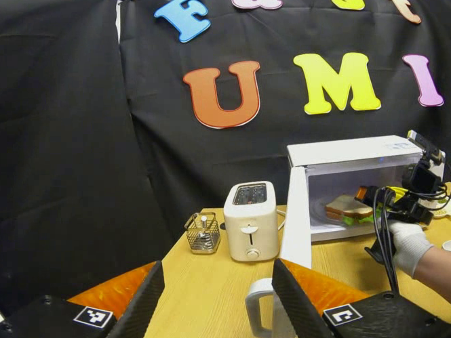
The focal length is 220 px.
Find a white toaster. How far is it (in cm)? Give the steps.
Location: (249, 205)
Edges: (225, 223), (276, 219)
Apparent span = √((276 - 225)² + (223 - 219)²) = 51 px
Actual span ≈ 10.8 cm
Depth = focal length · actual span / apparent span = 220 · 10.8 / 51 = 46.6 cm
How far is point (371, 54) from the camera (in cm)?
61.0
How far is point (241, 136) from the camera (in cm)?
78.6
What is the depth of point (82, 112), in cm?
60.6
